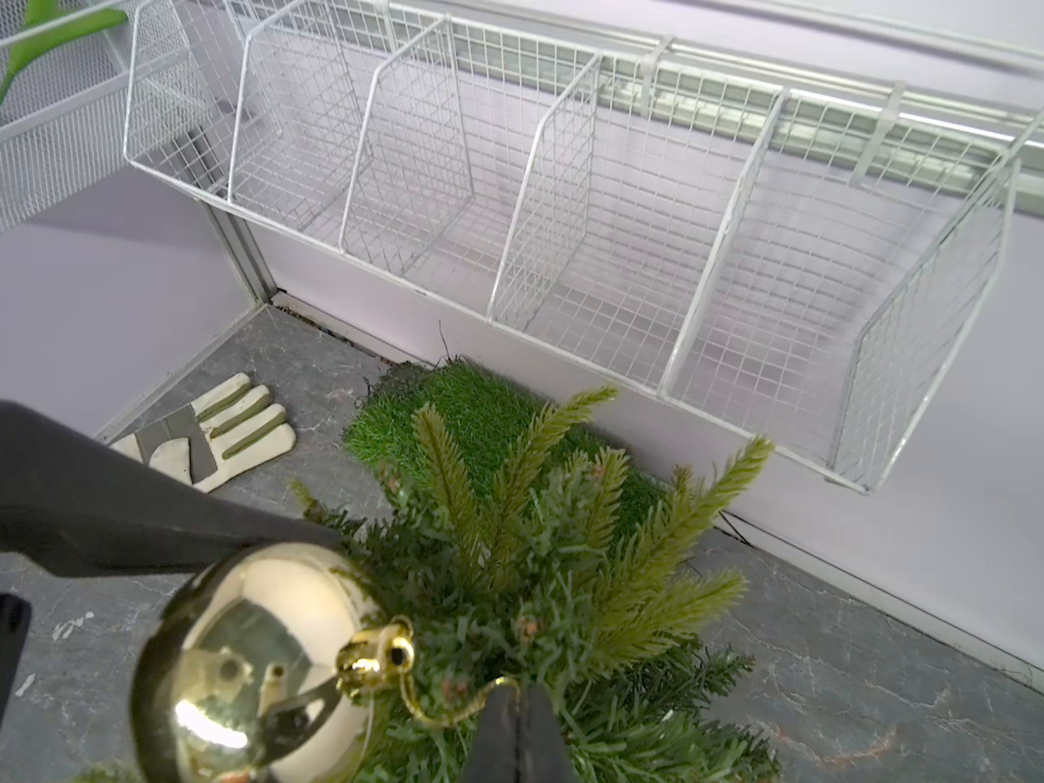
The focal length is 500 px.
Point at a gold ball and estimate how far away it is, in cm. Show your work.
Location: (250, 728)
Opposite edges: (133, 686), (341, 687)
Size in pixels = √((341 − 133)² + (687 − 686)²) = 208 px
Actual size ≈ 3.8 cm
Distance = focal length × actual size / size in pixels = 500 × 3.8 / 208 = 9.1 cm
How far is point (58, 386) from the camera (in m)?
0.589
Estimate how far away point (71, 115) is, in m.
0.398
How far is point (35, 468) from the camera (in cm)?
9.6
